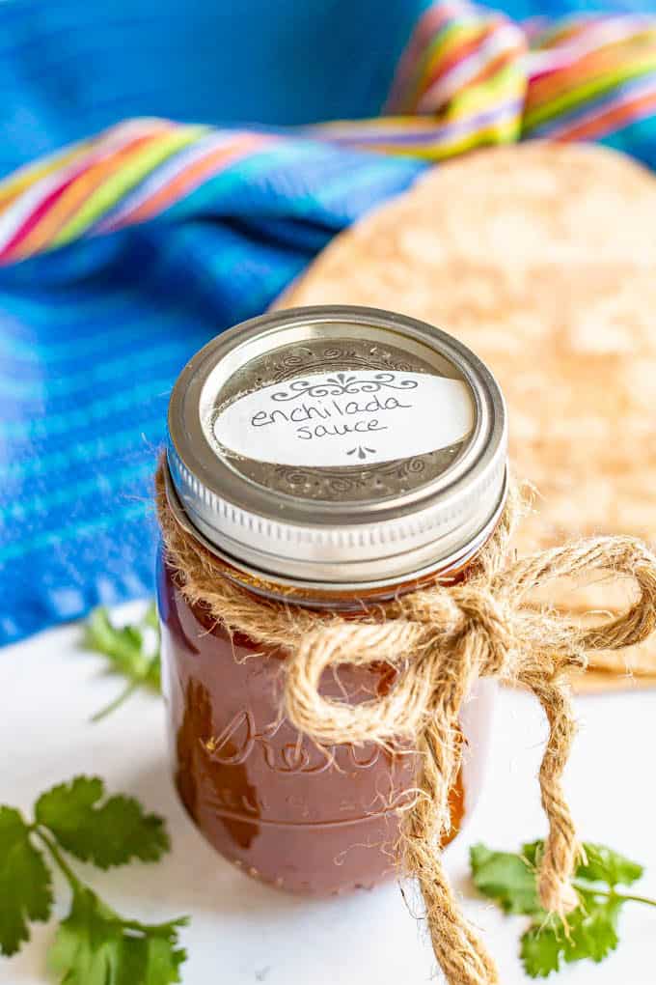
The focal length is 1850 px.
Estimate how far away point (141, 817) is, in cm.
45.5
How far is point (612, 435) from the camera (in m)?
0.557
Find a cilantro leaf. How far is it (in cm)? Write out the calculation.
Position in the image: (100, 824)
Endpoints: (38, 800), (167, 849)
Size in the image = sqrt((167 - 38)^2 + (849 - 800)^2) = 138 px
Actual size: about 3.4 cm
Distance from the camera = focal length * actual size / size in the image = 1850 * 3.4 / 138 = 45.6 cm
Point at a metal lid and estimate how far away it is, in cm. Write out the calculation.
Position in the image: (339, 447)
Endpoints: (170, 438), (504, 456)
Size in the image = sqrt((504 - 170)^2 + (456 - 438)^2) = 334 px
Actual size: about 6.9 cm
Distance from the camera = focal length * actual size / size in the image = 1850 * 6.9 / 334 = 38.2 cm
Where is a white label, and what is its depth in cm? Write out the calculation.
Position in the image: (347, 419)
Endpoints: (213, 429), (471, 408)
Size in the image = sqrt((471 - 213)^2 + (429 - 408)^2) = 259 px
Actual size: about 5.4 cm
Distance from the camera = focal length * actual size / size in the image = 1850 * 5.4 / 259 = 38.6 cm
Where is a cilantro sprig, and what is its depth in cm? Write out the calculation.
Position in the image: (127, 651)
Endpoints: (102, 605), (137, 689)
Size in the image = sqrt((137 - 102)^2 + (689 - 605)^2) = 91 px
Actual size: about 2.4 cm
Distance from the camera = focal length * actual size / size in the image = 1850 * 2.4 / 91 = 48.8 cm
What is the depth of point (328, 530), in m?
0.361
